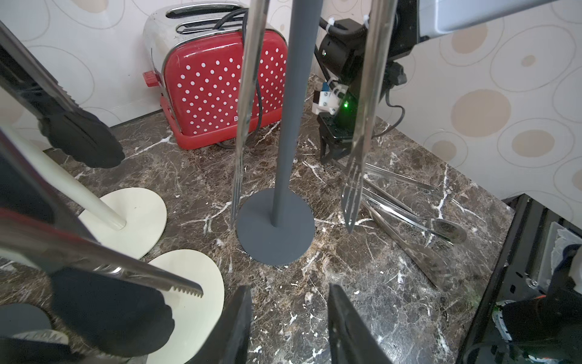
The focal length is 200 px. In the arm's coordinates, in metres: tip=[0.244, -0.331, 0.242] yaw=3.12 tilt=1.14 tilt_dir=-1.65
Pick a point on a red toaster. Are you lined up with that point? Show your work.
Red toaster: pixel (197, 53)
Going straight down, the gripper lands at: (268, 334)
Gap right in the image ≈ -0.138 m
Gap up in the image ≈ 0.328 m
Image right, in the arm's axes = (cos(yaw), sin(yaw)) = (cos(3.12), sin(3.12)) = (-1.000, 0.022)
Image up, in the arm's axes = (-sin(yaw), cos(yaw)) = (-0.022, -1.000)
Move = gap right × image right + gap up × image up = -0.138 × (-1.000, 0.022) + 0.328 × (-0.022, -1.000) = (0.131, -0.331) m
Goal = tip + move = (0.244, -0.331) + (0.131, -0.331) = (0.375, -0.662) m
Distance to move = √(0.131² + (-0.331)²) = 0.356 m
Lined up (within 0.02 m)? 0.356 ≥ 0.02, so no
